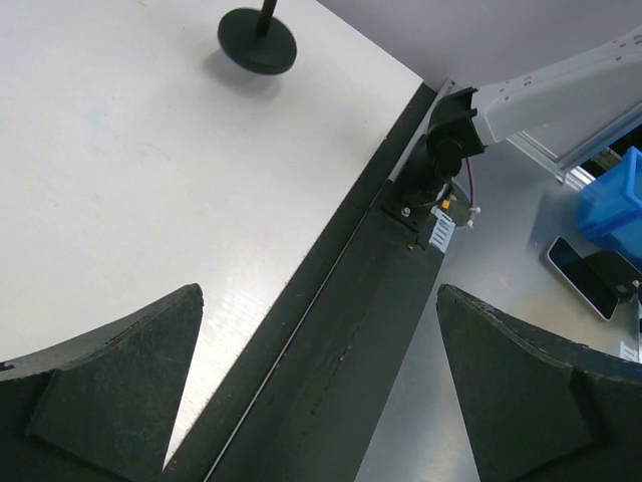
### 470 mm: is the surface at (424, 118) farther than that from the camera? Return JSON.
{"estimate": true}

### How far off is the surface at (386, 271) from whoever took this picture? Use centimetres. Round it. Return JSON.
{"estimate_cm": 52}

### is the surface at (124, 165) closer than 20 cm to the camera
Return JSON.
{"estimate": false}

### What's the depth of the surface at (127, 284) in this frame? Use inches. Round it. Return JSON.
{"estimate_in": 16}

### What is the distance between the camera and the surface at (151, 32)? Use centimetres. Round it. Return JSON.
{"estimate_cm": 56}

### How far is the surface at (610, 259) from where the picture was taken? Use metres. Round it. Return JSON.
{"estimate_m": 0.65}

